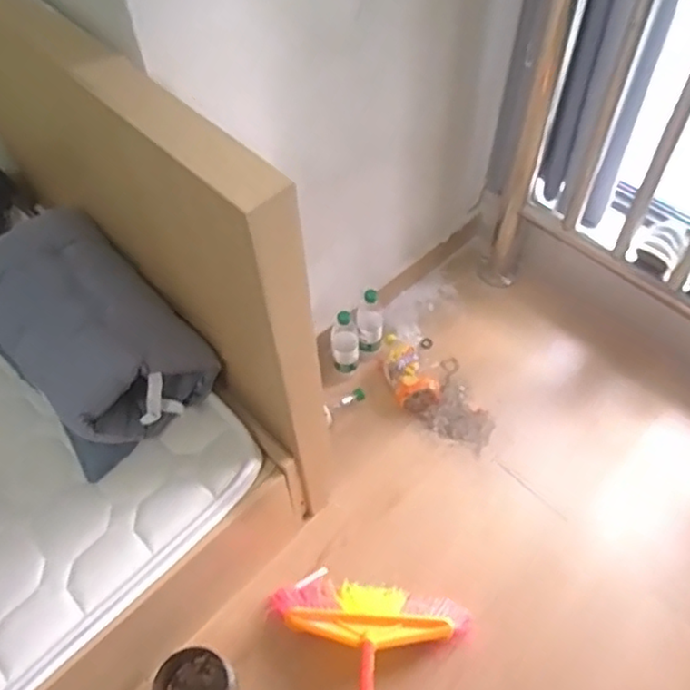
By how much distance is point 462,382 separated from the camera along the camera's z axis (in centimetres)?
175.4

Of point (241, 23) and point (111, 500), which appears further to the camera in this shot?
point (111, 500)

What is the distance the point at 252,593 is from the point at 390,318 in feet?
2.741

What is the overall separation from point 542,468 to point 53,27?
163.1 cm

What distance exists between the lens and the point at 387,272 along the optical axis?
186.3 cm

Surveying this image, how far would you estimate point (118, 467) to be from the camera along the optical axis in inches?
46.04

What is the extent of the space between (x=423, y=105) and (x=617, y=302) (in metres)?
0.872

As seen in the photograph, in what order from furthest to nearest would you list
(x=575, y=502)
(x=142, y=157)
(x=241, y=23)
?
(x=575, y=502) > (x=142, y=157) > (x=241, y=23)

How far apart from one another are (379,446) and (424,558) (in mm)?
292

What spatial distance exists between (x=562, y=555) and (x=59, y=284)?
1206 millimetres

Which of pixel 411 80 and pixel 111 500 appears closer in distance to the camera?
pixel 111 500

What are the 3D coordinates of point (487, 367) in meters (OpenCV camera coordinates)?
(0.412, 0.064, 1.844)

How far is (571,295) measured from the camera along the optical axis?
76.73 inches

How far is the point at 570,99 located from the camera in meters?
1.622

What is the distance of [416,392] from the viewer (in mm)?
1650

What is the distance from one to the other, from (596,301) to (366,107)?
0.988 metres

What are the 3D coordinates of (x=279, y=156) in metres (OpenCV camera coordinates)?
(-0.126, -0.361, 1.225)

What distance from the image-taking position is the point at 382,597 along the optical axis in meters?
1.368

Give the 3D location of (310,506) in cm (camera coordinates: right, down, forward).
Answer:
(-8.1, 38.4, 152.4)

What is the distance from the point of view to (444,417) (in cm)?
167.4

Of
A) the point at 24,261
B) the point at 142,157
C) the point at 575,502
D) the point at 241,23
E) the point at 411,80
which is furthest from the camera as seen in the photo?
the point at 575,502

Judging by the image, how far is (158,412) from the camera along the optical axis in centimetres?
113.3

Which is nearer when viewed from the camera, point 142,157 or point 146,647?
point 142,157
